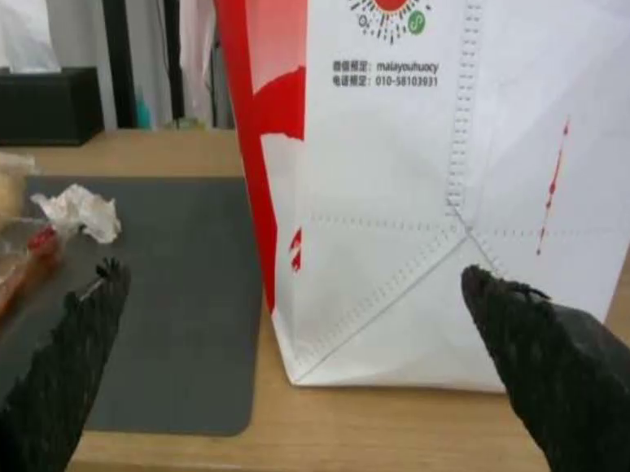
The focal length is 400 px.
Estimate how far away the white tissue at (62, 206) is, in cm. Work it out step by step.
Real size ≈ 10.0 cm
Opposite edges: (31, 199), (118, 221)
Size in pixels = sqrt((118 - 31)^2 + (221 - 199)^2) = 90 px
Distance = focal length * real size / size in pixels = 400 * 10.0 / 90 = 44.4 cm
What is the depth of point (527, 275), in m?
0.237
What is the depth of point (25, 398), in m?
0.077
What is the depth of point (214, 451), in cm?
24.7
